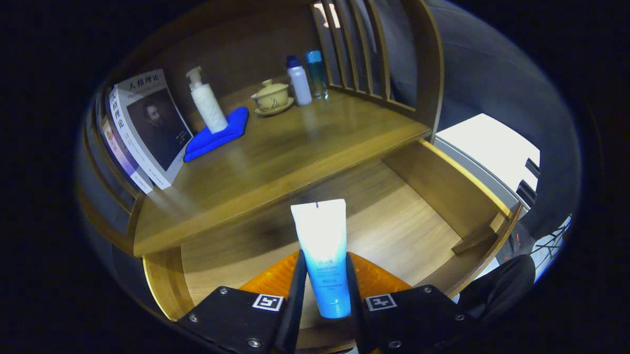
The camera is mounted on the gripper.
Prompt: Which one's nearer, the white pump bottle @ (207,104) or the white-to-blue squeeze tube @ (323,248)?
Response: The white-to-blue squeeze tube is closer to the camera.

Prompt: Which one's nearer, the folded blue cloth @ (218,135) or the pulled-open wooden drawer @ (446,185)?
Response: The pulled-open wooden drawer is closer to the camera.

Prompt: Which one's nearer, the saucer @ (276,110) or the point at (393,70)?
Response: The saucer @ (276,110) is closer to the camera.

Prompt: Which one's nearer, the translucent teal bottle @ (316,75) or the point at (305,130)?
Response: The point at (305,130) is closer to the camera.

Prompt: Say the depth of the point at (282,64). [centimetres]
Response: Close to 34.9 cm.

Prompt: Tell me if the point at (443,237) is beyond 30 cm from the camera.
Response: nope

